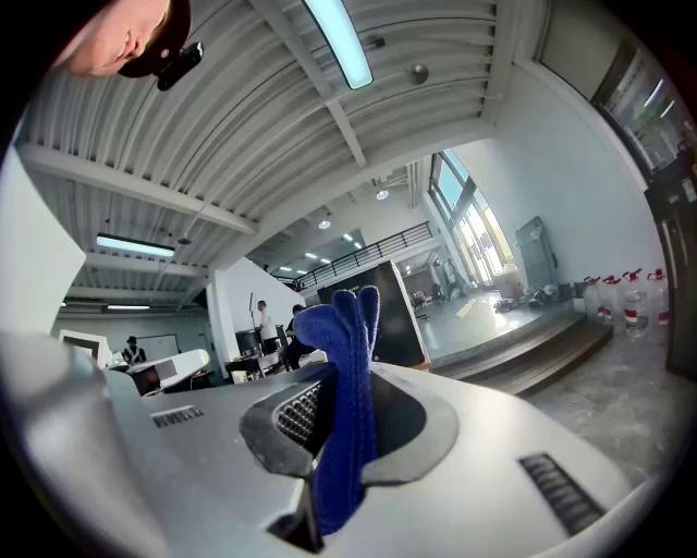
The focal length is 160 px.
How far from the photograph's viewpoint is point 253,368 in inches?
72.21

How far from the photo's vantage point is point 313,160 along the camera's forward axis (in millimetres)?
1742

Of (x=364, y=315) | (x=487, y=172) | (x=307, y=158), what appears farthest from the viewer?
(x=487, y=172)

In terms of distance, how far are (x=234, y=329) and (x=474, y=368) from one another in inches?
158.82

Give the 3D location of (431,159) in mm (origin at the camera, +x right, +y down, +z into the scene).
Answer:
(2471, -3876, 4259)

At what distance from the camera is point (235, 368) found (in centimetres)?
196.2

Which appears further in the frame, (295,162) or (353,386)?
(295,162)

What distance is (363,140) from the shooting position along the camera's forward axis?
1633 millimetres

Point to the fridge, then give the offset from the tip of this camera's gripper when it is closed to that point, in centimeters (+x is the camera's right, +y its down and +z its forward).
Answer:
(392, 311), offset (17.9, 8.1, 61.5)

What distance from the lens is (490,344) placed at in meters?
1.433

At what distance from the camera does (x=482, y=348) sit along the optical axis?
1473 millimetres

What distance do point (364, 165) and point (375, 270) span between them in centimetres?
177.2

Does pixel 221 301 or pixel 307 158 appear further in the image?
pixel 221 301

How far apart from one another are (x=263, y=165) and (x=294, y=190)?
24.33 inches

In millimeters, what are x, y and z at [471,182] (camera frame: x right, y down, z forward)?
(2743, -2321, 3045)

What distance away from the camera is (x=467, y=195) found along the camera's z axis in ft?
11.424

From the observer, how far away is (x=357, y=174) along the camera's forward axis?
1898 millimetres

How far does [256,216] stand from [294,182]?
2.822ft
